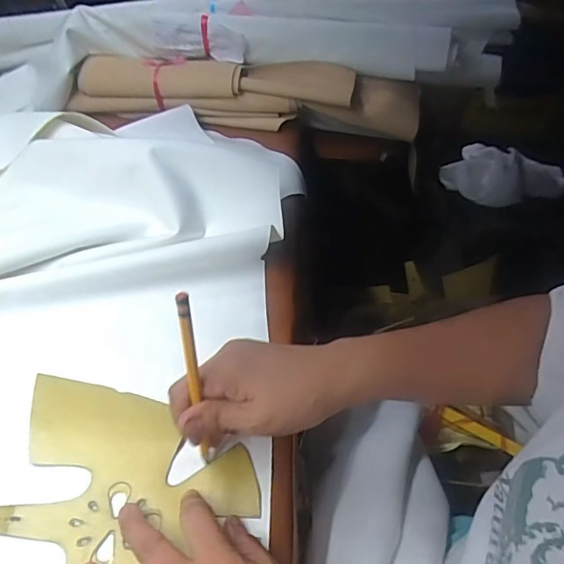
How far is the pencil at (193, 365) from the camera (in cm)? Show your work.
Opposite edges: (180, 291), (205, 460)
Actual size across the view ≈ 11.5 cm
Size in pixels = √((205 − 180)² + (460 − 291)²) = 171 px
Focal length ≈ 490 px
Depth = focal length × actual size / size in pixels = 490 × 11.5 / 171 = 33.0 cm
